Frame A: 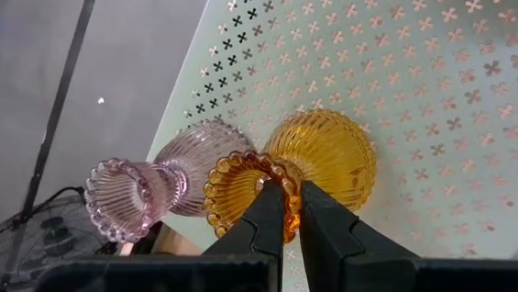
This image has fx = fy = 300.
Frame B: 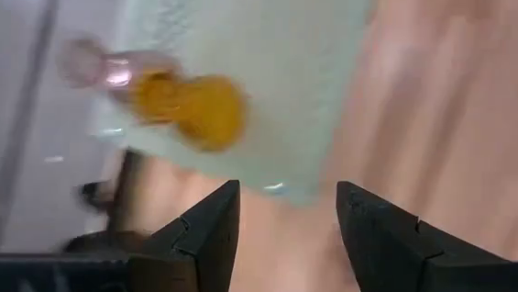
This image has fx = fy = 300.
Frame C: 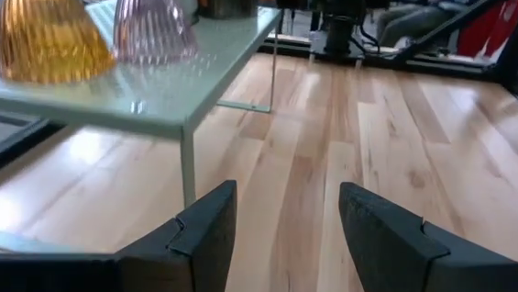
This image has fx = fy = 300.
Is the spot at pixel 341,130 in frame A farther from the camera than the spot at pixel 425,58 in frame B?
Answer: No
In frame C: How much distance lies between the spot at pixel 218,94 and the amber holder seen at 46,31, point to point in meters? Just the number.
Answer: 0.111
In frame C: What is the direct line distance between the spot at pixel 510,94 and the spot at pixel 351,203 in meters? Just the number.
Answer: 0.719
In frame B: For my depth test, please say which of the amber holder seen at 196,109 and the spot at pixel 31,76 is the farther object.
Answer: spot at pixel 31,76
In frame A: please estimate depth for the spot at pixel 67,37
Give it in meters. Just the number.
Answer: 1.757
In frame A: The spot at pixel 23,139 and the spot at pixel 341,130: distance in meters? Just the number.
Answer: 2.420
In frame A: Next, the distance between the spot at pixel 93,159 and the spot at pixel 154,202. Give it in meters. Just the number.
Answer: 1.843
